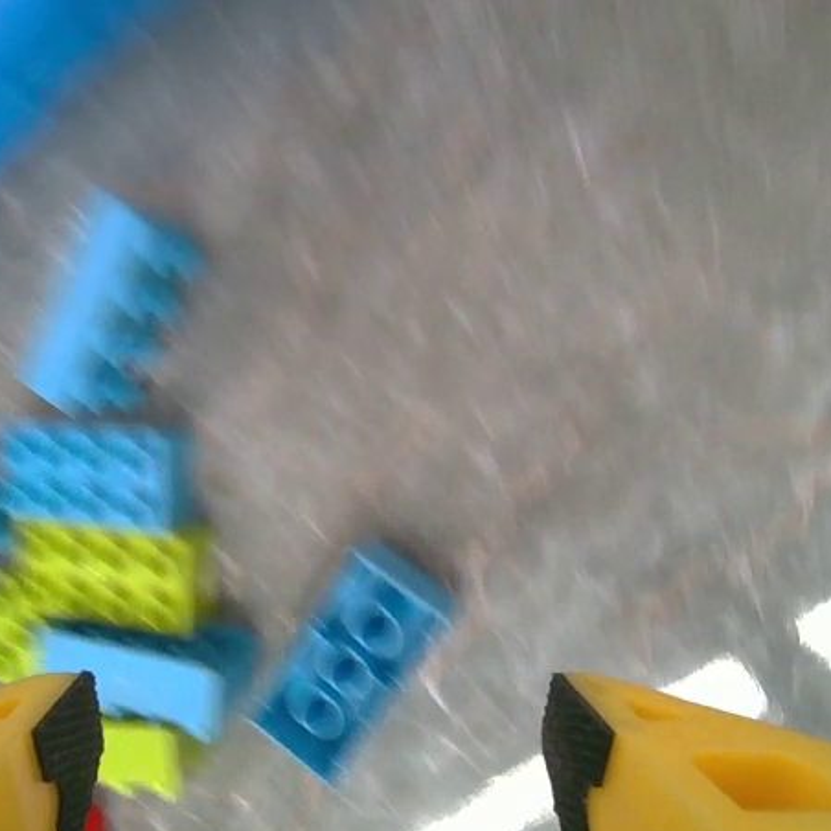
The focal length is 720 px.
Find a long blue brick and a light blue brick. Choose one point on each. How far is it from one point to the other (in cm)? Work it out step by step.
Long blue brick: at (120, 477), depth: about 22.8 cm
Light blue brick: at (381, 614), depth: about 20.1 cm
Difference in the image plane: about 8.8 cm
Depth difference = 22.8 - 20.1 = 2.7 cm
Straight-line distance = sqrt(difference in the image plane^2 + depth difference^2) = sqrt(8.8^2 + 2.7^2) = 9.2 cm
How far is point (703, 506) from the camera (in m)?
0.189
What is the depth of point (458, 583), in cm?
21.3
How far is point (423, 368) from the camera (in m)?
0.212
